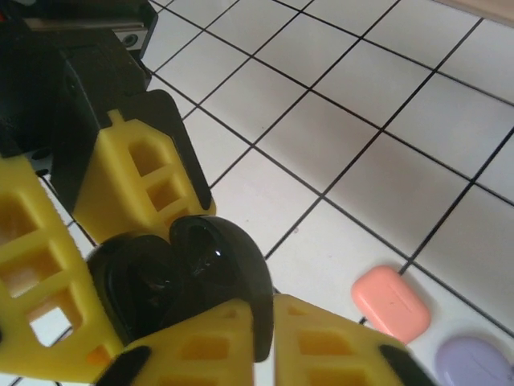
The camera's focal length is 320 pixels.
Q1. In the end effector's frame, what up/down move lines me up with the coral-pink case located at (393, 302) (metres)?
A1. down by 0.115 metres

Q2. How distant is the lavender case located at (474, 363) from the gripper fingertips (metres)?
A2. 0.220 metres

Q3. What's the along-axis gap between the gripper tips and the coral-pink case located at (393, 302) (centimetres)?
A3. 11.9 centimetres

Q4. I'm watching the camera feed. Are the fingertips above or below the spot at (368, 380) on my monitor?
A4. above

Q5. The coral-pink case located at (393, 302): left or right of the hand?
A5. right

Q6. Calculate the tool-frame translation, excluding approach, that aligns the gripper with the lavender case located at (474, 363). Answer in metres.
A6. right by 0.153 metres, down by 0.135 metres

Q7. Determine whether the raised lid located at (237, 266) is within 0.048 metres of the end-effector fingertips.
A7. yes

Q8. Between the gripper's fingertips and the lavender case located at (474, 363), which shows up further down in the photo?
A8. the lavender case located at (474, 363)

